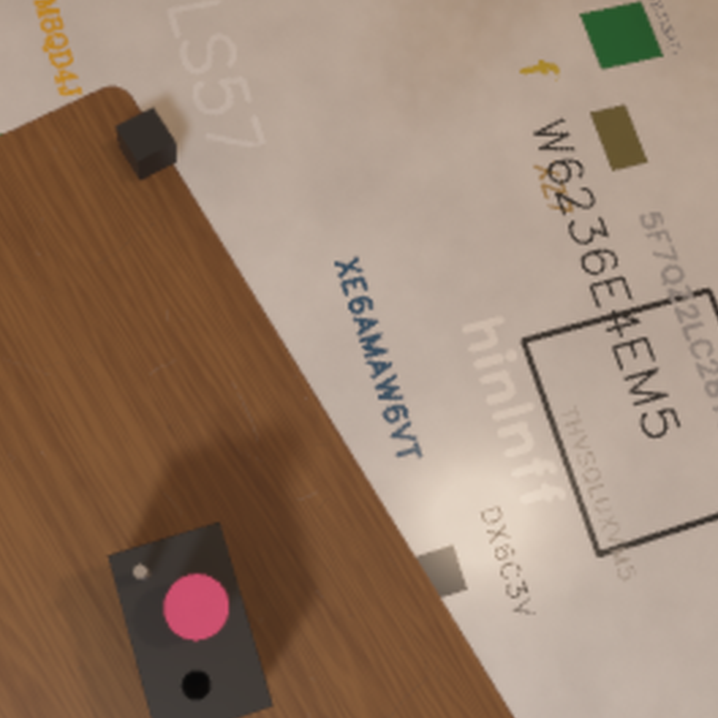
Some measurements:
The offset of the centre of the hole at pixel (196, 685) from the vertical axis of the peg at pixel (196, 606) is 0.03 meters.
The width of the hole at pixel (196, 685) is 0.01 meters.
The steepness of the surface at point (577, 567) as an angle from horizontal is 0°.
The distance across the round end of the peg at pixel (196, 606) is 0.02 meters.
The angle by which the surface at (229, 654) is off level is 0°.
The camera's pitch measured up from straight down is 18°.
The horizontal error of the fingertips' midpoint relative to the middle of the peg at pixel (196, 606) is 0.03 meters.
